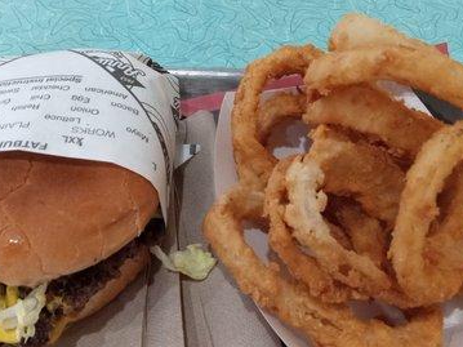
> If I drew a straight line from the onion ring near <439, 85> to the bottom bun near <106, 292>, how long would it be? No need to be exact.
About 16 centimetres
